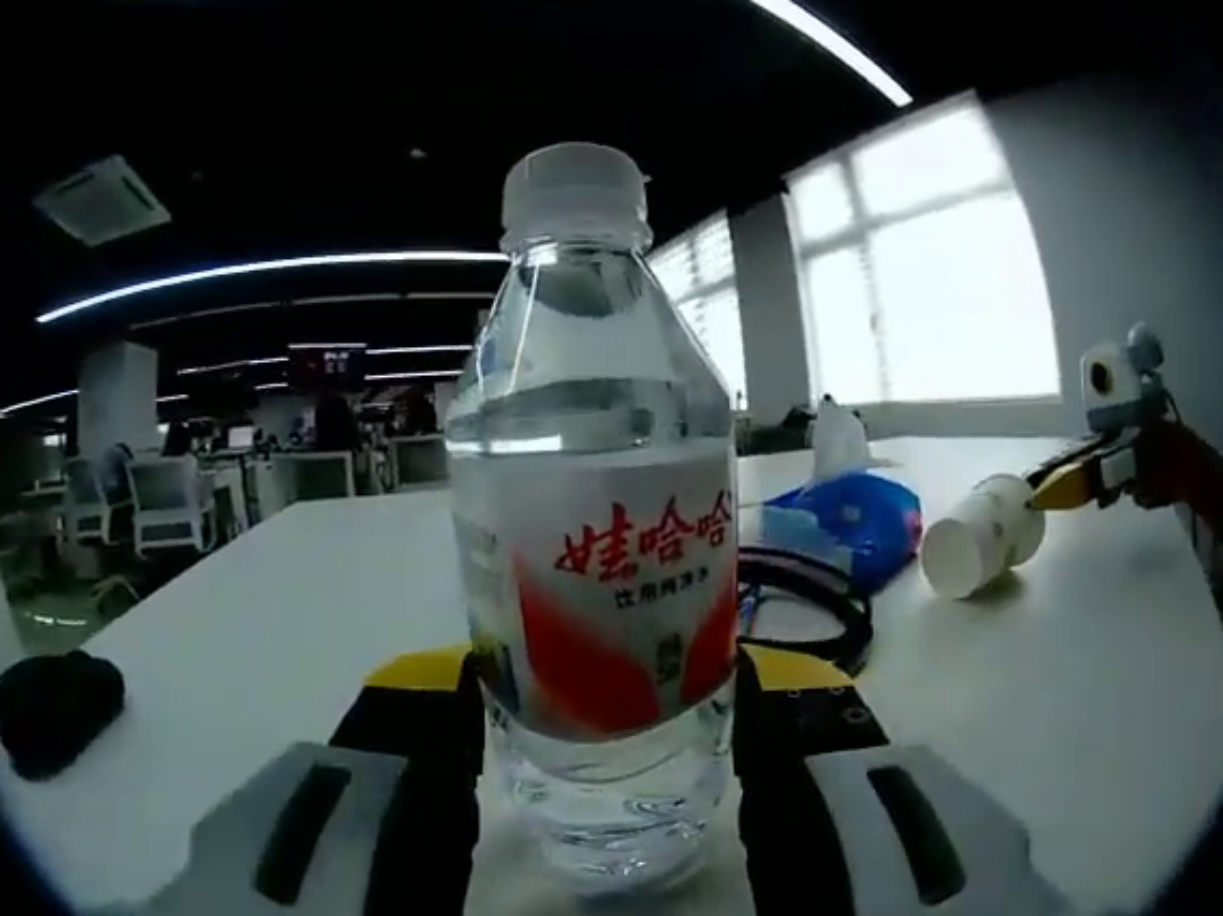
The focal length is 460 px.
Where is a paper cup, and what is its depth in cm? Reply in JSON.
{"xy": [992, 530], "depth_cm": 21.0}
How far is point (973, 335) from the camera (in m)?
1.812
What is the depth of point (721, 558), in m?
0.086
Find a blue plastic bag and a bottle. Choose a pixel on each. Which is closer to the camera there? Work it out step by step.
Blue plastic bag: at (852, 520), depth ≈ 29.1 cm
Bottle: at (591, 412), depth ≈ 7.8 cm
Compare the depths: 7.8 < 29.1
Answer: bottle
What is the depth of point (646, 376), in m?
0.083
